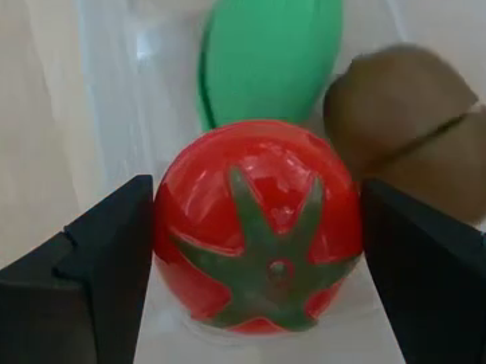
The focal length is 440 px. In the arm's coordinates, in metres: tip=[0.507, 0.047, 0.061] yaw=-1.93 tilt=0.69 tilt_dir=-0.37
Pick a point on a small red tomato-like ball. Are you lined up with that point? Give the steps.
Small red tomato-like ball: at (255, 224)
Where the gripper would land if lowered straight down: (266, 202)
Error right in the picture ≈ -0.004 m
Error up in the picture ≈ -0.008 m
Picture right, in the arm's axes = (cos(yaw), sin(yaw)) = (cos(-1.93), sin(-1.93)) = (-0.352, -0.936)
Picture up, in the arm's axes = (-sin(yaw), cos(yaw)) = (0.936, -0.352)
Move = error right * picture right + error up * picture up = -0.004 * (-0.352, -0.936) + (-0.008) * (0.936, -0.352) = (-0.006, 0.007) m
Target = tip + move = (0.507, 0.047) + (-0.006, 0.007) = (0.501, 0.054) m
Distance to move = sqrt((-0.006)^2 + 0.007^2) = 0.009 m
Lined up (within 0.02 m)? 0.009 < 0.02, so yes
